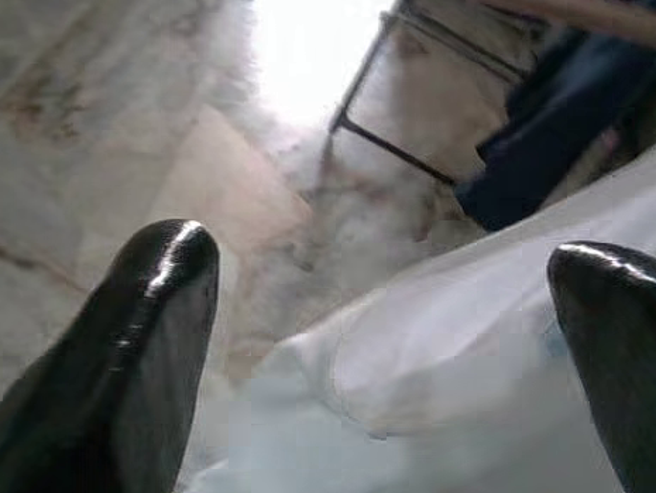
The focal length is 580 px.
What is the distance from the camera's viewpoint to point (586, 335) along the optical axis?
0.297 feet

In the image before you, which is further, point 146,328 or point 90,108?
point 90,108

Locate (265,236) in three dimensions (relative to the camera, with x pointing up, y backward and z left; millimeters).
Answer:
(18, -1038, 111)

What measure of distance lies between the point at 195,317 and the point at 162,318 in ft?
0.039

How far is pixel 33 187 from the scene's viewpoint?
91.5cm

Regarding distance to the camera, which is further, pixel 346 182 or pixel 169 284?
pixel 346 182

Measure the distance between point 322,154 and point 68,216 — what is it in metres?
0.546

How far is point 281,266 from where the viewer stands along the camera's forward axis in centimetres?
101.0

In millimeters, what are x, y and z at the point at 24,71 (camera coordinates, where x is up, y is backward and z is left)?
(322, -1052, 557)

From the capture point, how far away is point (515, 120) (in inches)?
31.04

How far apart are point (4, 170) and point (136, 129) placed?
0.789 ft

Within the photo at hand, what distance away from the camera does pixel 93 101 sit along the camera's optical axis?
1.072 m

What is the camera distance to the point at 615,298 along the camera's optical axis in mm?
81

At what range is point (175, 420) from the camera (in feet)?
0.252

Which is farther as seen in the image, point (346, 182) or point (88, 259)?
point (346, 182)

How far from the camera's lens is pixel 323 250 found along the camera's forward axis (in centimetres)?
107.4

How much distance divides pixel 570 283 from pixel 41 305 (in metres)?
0.869

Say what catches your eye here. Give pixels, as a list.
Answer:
- white cloth (526, 346)
